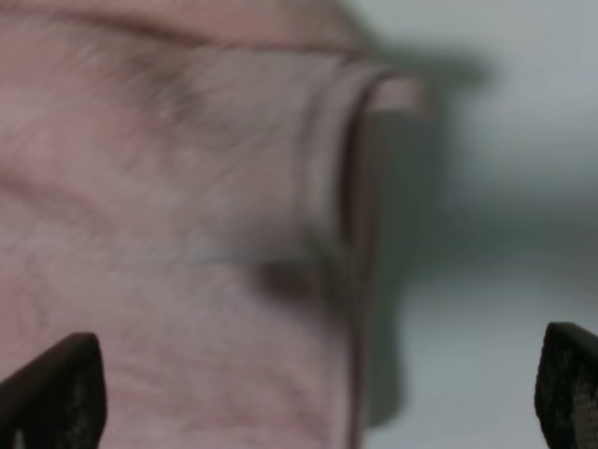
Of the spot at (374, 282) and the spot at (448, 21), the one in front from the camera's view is the spot at (448, 21).
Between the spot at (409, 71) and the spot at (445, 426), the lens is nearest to the spot at (409, 71).
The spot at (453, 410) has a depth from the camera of 0.192 meters.
